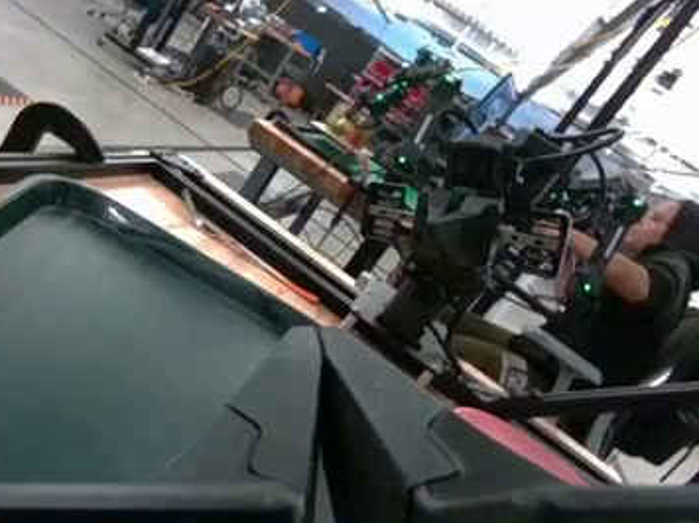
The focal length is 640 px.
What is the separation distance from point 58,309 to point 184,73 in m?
5.531

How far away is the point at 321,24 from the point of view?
17.618ft

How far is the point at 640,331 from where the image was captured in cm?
189.2

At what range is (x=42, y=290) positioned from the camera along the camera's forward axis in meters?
0.421

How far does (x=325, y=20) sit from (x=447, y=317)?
16.575 ft

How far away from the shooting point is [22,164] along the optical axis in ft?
1.758

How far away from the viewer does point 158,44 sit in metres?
5.397

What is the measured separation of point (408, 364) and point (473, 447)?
27.05 inches

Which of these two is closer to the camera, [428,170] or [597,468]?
[428,170]

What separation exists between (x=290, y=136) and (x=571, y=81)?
12.940 ft

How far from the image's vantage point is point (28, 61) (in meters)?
3.834

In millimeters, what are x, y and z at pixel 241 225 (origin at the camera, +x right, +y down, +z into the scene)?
(-136, -45, 783)

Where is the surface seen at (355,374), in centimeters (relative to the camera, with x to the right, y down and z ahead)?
(0.0, 1.5, 8.7)

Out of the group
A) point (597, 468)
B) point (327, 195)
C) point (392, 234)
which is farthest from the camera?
point (327, 195)

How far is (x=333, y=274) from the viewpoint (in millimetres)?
844

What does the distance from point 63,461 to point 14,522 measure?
0.315 m

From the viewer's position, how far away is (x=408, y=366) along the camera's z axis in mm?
746

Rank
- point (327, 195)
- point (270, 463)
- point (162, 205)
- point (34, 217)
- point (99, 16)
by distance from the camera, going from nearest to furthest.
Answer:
1. point (270, 463)
2. point (34, 217)
3. point (162, 205)
4. point (327, 195)
5. point (99, 16)

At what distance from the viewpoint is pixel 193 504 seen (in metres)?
0.034

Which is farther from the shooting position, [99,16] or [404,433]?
[99,16]

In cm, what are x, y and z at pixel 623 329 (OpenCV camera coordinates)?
(75.8, 18.9, 190.6)

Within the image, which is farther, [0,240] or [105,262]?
[105,262]

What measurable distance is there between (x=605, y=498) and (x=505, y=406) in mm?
750
